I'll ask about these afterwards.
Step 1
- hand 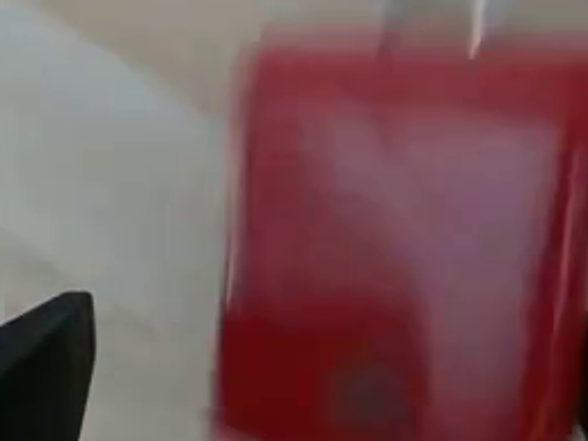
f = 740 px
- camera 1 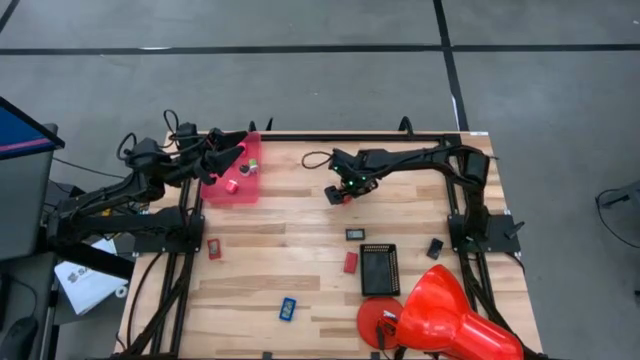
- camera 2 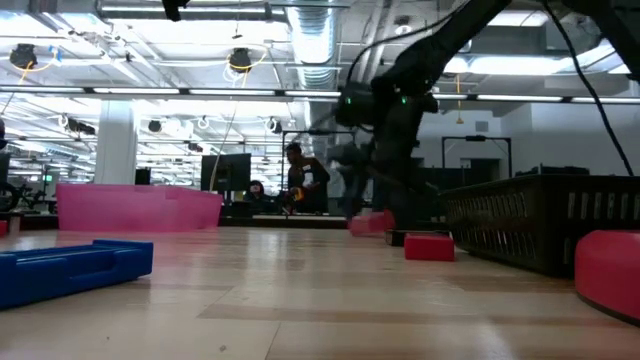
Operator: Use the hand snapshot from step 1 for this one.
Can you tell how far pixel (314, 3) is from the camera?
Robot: 11.6 cm
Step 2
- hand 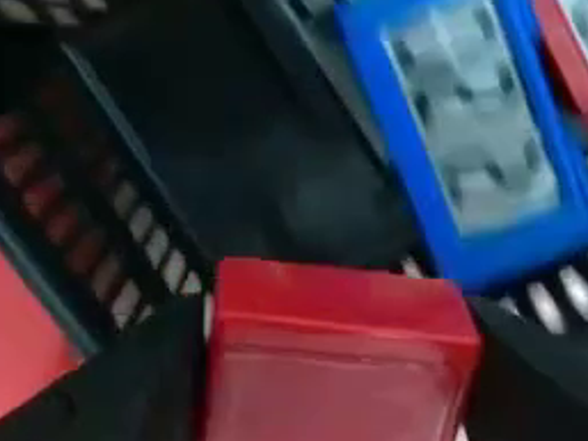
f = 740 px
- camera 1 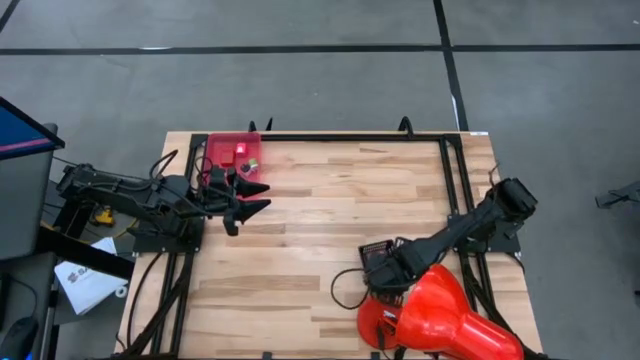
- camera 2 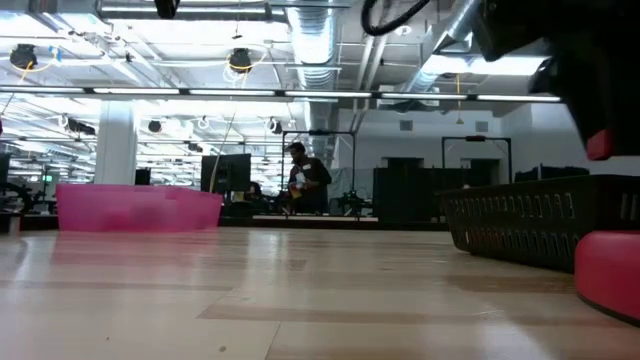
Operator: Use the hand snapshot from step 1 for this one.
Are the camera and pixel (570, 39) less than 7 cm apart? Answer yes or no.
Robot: No
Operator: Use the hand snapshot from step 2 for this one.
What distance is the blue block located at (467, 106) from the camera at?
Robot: 14.6 cm
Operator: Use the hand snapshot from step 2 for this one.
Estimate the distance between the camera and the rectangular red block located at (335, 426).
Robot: 9.3 cm
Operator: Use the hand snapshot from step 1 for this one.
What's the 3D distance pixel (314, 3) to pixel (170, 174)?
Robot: 3.9 cm
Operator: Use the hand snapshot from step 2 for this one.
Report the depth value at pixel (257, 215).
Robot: 17.8 cm
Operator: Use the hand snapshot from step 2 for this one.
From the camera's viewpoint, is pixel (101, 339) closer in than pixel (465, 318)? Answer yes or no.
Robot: No
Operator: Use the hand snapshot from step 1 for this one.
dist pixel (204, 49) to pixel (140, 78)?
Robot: 1.3 cm
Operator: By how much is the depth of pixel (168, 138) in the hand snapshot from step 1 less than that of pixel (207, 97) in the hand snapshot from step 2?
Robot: 3.9 cm
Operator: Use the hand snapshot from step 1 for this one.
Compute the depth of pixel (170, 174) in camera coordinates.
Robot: 13.1 cm
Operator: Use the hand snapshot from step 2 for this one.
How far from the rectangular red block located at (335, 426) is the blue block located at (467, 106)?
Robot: 7.7 cm
